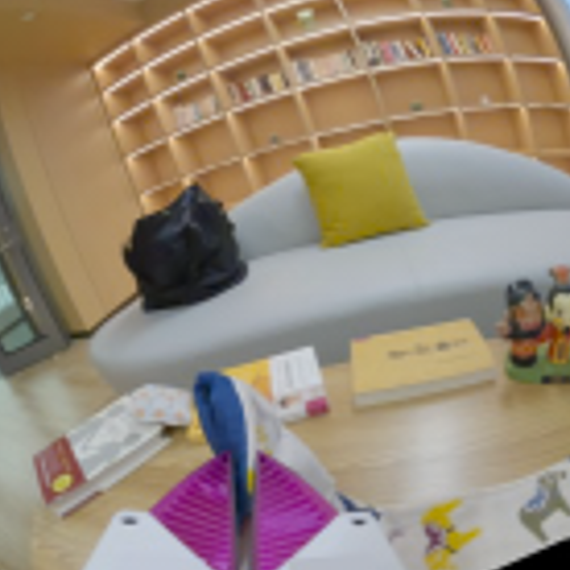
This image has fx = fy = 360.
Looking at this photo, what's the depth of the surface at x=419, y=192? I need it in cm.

approx. 129.4cm

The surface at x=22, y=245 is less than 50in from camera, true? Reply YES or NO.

NO

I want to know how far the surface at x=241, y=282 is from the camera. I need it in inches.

approx. 47.4in

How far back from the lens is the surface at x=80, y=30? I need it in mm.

approx. 1822mm

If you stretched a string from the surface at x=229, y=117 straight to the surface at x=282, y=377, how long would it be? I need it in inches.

approx. 97.8in

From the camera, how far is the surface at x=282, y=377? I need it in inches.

approx. 21.1in

